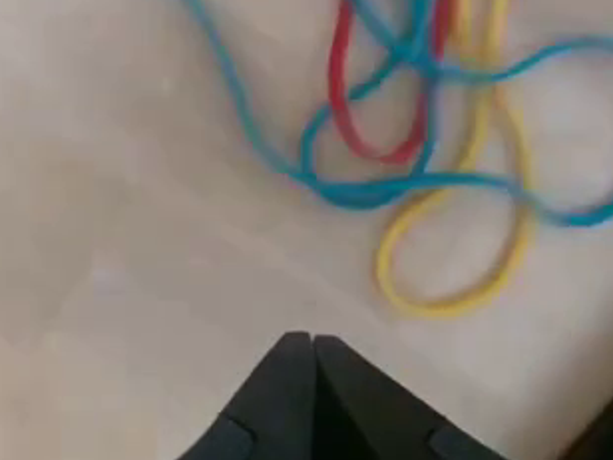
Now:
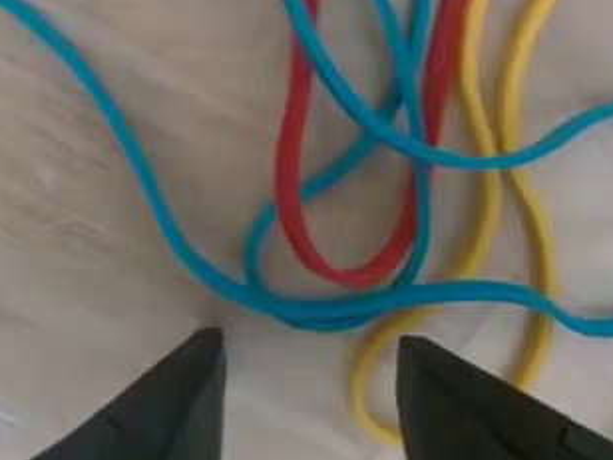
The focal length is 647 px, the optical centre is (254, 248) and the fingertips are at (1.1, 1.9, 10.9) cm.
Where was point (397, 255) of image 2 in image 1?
[412, 150]
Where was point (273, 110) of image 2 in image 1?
[326, 39]
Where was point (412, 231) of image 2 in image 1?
[422, 133]
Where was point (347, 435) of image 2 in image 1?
[369, 305]
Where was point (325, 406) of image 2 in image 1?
[354, 278]
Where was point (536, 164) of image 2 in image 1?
[514, 80]
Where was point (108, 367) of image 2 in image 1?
[197, 234]
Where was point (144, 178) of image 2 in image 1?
[233, 89]
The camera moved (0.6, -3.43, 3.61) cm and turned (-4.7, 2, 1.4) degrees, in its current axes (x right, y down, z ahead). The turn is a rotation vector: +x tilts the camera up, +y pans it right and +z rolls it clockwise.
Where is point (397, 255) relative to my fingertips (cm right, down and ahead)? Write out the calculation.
Match in image 1: (412, 150)
Lens distortion: small
With the camera's turn undone = (412, 150) rotated by (4.7, -2, -1.4) degrees = (387, 92)
Disparity in y = 92 - 255 = -163 px
Pixels from centre = 92 - 248 = -156 px
Depth = (focal length · move down - pixels from centre · move ahead) / disparity = (647 · (-3.43) - (-156) · 3.61) / (-163) = (-2219.21 - (-563.16)) / (-163) = -1656.05 / (-163) = 10.2 cm
Right of the camera = (x - centre x) · depth / focal length = (397 - 254) · 10.2 / 647 = 2.3 cm
Down from the camera = (y - centre y) · depth / focal length = (255 - 248) · 10.2 / 647 = 0.1 cm
From the fingertips = (right, down, depth) - fingertips = (2.3, 0.1, 10.2) - (1.1, 1.9, 10.9) = (1.2, -1.8, -0.7) cm
Would closing now pinch that exact spot? no
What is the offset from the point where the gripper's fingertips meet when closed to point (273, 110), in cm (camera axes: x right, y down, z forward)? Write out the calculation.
Match in image 1: (326, 39)
Lens distortion: small
With the camera's turn undone = (326, 39) rotated by (4.7, -2, -1.4) degrees = (299, -22)
Disparity in y = -22 - 110 = -132 px
Pixels from centre = -22 - 248 = -270 px
Depth = (focal length · move down - pixels from centre · move ahead) / disparity = (647 · (-3.43) - (-270) · 3.61) / (-132) = (-2219.21 - (-974.7)) / (-132) = -1244.51 / (-132) = 9.4 cm
Right of the camera = (x - centre x) · depth / focal length = (273 - 254) · 9.4 / 647 = 0.3 cm
Down from the camera = (y - centre y) · depth / focal length = (110 - 248) · 9.4 / 647 = -2.0 cm
From the fingertips = (right, down, depth) - fingertips = (0.3, -2.0, 9.4) - (1.1, 1.9, 10.9) = (-0.8, -3.9, -1.5) cm
Would closing now pinch that exact spot? no
